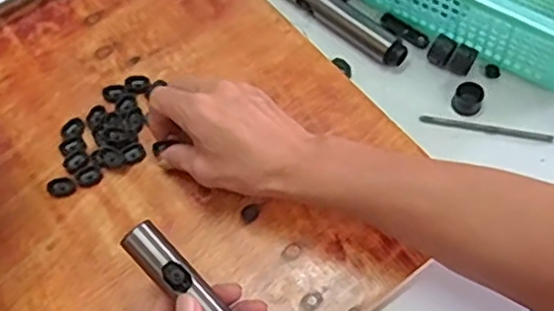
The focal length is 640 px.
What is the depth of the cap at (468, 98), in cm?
56.2
